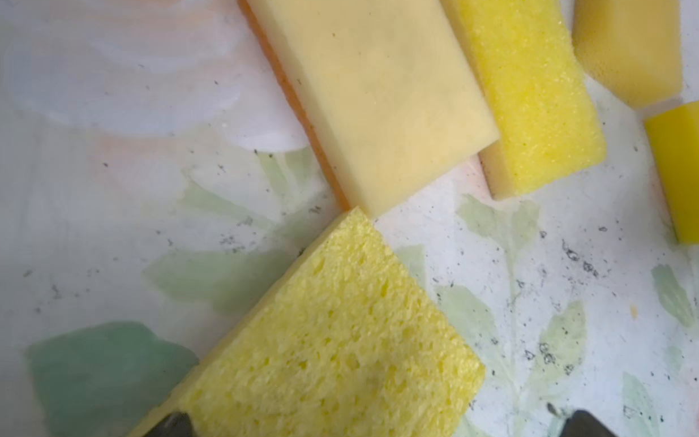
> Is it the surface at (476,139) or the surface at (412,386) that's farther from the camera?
The surface at (476,139)
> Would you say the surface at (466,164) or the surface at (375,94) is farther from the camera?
The surface at (466,164)
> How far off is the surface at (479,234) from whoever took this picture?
About 16.7 centimetres
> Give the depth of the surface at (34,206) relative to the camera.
About 10.6 centimetres
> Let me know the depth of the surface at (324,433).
About 11.0 centimetres
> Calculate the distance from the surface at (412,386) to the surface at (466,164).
About 9.4 centimetres
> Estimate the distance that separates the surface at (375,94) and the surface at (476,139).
About 4.7 centimetres
